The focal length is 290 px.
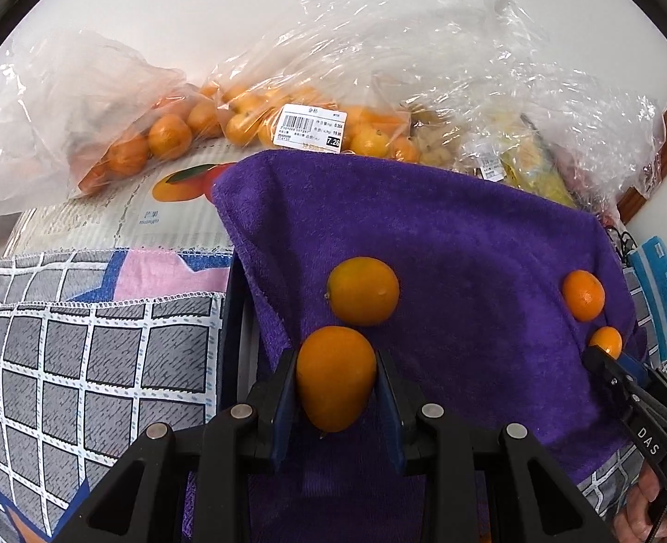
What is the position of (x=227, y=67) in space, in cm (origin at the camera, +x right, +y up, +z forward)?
(-9.8, 18.9, 20.1)

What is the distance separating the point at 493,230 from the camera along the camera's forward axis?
19.8 centimetres

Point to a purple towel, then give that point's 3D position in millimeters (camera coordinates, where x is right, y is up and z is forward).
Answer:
(456,250), at (84, 15, 183)

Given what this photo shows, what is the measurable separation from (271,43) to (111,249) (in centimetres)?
19.4

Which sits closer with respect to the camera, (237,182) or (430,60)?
(237,182)

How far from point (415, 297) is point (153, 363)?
14.6 centimetres

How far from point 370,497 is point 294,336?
0.085m

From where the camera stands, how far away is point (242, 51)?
0.192 m

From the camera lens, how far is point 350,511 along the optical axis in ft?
0.304

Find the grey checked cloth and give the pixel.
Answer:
(86, 356)

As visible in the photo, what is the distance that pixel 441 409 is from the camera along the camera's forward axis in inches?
2.81

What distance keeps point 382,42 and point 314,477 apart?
0.291 meters

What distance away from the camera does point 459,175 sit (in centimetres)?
18.1

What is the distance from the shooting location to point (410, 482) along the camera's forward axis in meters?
0.103

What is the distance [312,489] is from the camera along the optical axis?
98 mm

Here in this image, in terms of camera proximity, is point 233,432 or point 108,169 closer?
point 233,432

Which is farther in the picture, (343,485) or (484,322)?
(484,322)

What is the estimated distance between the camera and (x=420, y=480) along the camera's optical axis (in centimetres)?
10.4

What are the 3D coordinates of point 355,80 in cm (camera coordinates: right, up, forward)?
(1.7, 15.7, 19.6)

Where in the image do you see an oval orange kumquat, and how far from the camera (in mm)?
(335, 380), 93 mm
